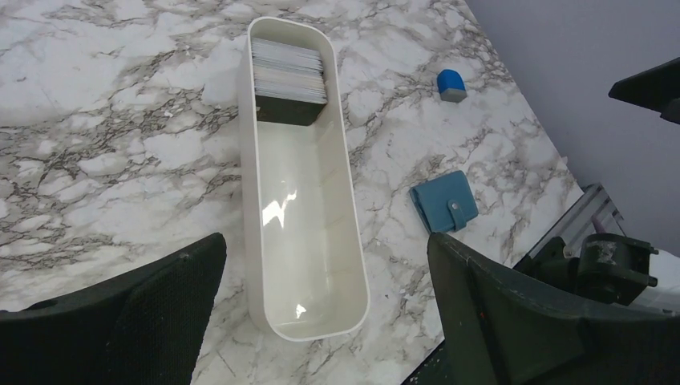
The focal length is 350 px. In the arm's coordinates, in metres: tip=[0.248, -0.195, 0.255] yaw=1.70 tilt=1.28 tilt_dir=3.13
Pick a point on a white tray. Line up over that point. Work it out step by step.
White tray: at (305, 272)
Where the gripper would land: (232, 293)
Offset right in the image ≈ 0.078 m
Offset up in the image ≈ 0.027 m
Image right, in the arm's axes = (cos(yaw), sin(yaw)) = (cos(1.70), sin(1.70)) = (-0.129, 0.992)
Image up, in the arm's axes = (-sin(yaw), cos(yaw)) = (-0.992, -0.129)
Move = offset right × image right + offset up × image up = 0.078 × (-0.129, 0.992) + 0.027 × (-0.992, -0.129) = (-0.037, 0.074) m
New position = tip + move = (0.248, -0.195) + (-0.037, 0.074) = (0.211, -0.121) m
Distance to move = √((-0.037)² + 0.074²) = 0.083 m
Lined up to begin with (within 0.02 m)? 0.083 ≥ 0.02, so no
